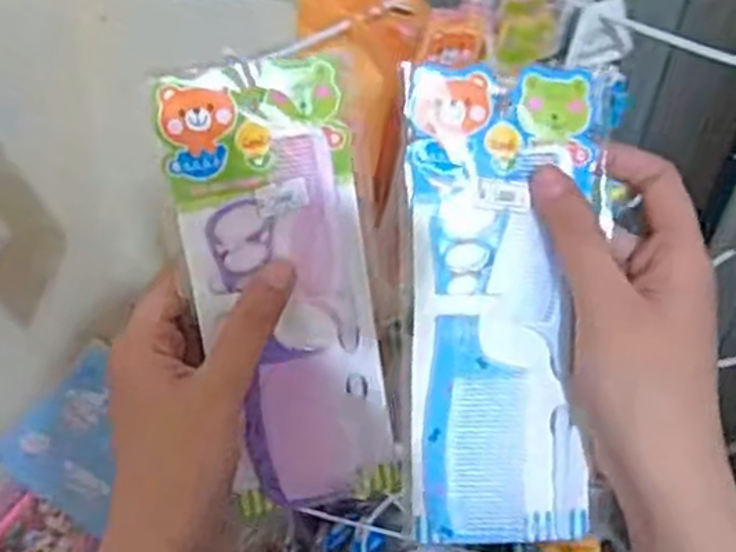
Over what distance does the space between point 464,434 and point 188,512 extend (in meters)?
0.11

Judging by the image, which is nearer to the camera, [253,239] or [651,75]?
[253,239]

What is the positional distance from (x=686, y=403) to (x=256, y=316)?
166 mm

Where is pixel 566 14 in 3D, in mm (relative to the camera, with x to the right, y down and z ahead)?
(100, -132, 472)

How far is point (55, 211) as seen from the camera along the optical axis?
0.86m

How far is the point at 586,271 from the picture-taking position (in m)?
0.35

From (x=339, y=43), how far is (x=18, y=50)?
1.384ft

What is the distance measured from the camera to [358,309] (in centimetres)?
40.1

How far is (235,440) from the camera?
0.37m

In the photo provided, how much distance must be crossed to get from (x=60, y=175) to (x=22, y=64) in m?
0.11

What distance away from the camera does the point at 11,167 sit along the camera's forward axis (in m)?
0.81

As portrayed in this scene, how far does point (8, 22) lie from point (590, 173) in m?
0.56

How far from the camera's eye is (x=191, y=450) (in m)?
0.36

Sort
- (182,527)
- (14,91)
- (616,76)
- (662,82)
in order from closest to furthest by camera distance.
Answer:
(182,527), (616,76), (14,91), (662,82)

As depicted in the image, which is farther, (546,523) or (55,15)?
(55,15)

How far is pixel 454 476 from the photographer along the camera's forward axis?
0.38 meters

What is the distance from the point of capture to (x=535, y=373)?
37.8cm

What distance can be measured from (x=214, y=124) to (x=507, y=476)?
185mm

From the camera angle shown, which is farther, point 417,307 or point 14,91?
point 14,91

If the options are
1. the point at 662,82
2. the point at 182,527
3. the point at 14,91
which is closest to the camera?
the point at 182,527

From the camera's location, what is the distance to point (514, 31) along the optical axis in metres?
0.45

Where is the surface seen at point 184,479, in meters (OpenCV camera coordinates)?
(-0.072, 0.079, 0.364)

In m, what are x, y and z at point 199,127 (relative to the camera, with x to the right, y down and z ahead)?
(-0.067, -0.059, 0.371)
